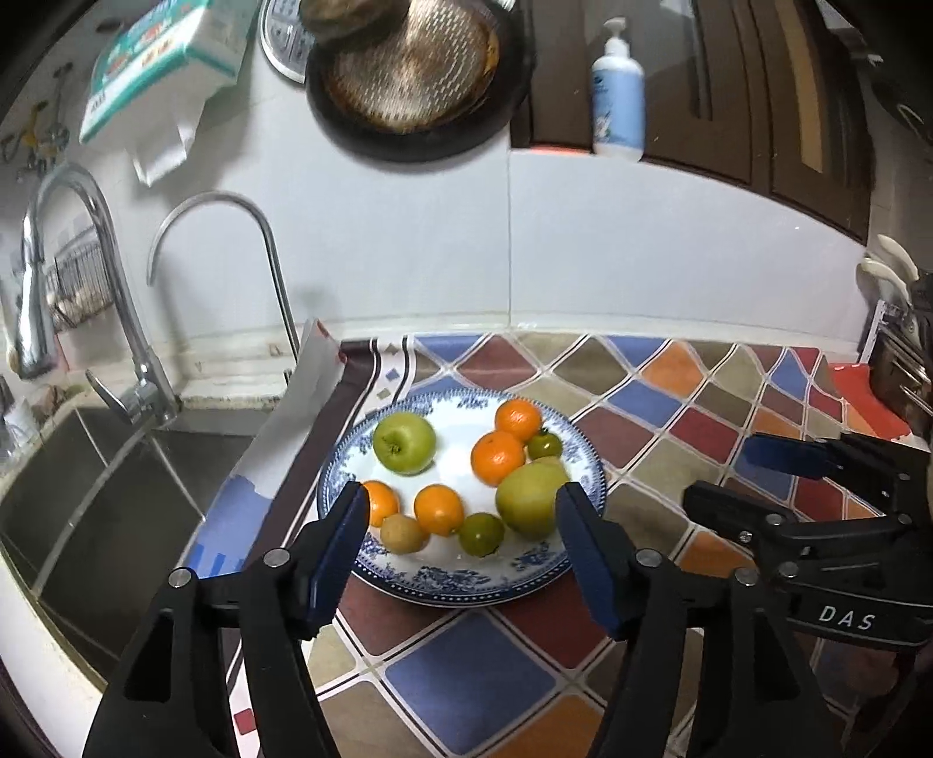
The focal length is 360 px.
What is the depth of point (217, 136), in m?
0.27
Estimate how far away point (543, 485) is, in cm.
21.0
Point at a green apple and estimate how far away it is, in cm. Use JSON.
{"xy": [404, 442], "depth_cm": 25.9}
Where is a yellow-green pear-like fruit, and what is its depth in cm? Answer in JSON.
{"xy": [532, 497], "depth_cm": 20.7}
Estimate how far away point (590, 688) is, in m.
0.14
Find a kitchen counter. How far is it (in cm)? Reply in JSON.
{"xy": [688, 408], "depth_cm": 33.5}
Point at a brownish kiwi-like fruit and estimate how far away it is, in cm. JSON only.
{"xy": [403, 532], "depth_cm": 21.1}
